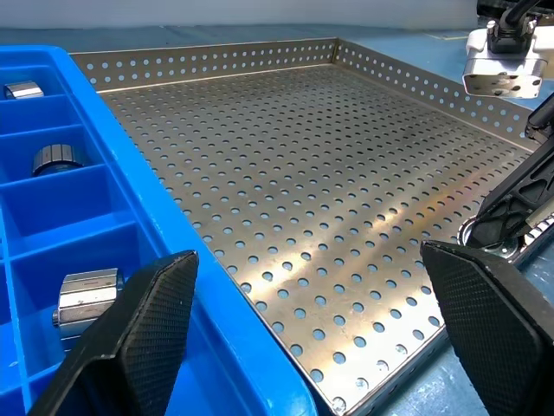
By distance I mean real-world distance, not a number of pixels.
Operator: How far from point [297, 240] is point [13, 261]? A rough figure will do.
Robot: 15 cm.
Operator: Depth estimate for point [518, 401], please. A rough figure will do.
Robot: 6 cm.
Operator: From the camera, how far is point [353, 66]? A rough figure will do.
Robot: 53 cm.
Operator: Say the depth of point [183, 264]. A rough figure will do.
Robot: 9 cm.
